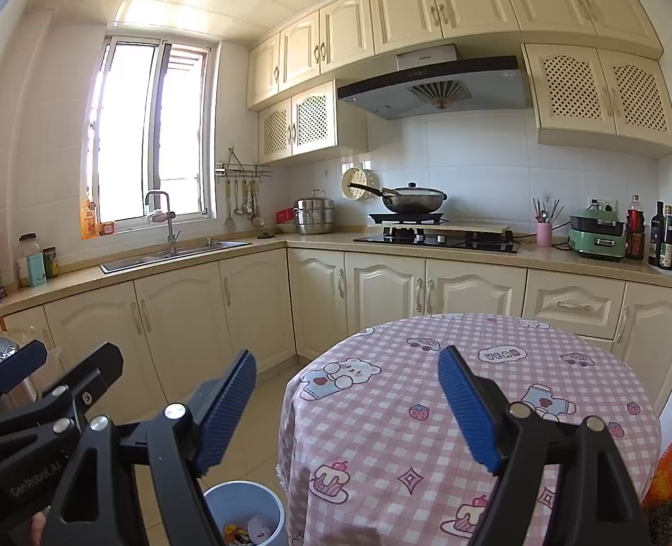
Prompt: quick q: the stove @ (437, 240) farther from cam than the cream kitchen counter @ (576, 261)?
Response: yes

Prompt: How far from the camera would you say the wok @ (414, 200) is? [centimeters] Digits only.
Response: 130.8

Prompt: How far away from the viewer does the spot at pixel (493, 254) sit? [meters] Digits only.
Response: 0.934

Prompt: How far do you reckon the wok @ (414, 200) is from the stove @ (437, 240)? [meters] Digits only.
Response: 0.267

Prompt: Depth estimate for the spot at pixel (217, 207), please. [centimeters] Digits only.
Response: 179.9

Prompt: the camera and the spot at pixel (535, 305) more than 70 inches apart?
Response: no

